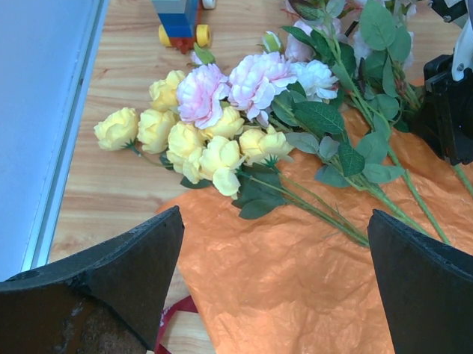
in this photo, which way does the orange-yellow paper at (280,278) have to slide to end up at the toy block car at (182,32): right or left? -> left
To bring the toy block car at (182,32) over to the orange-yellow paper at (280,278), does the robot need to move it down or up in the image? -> down
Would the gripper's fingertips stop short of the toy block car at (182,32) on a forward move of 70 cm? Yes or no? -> no
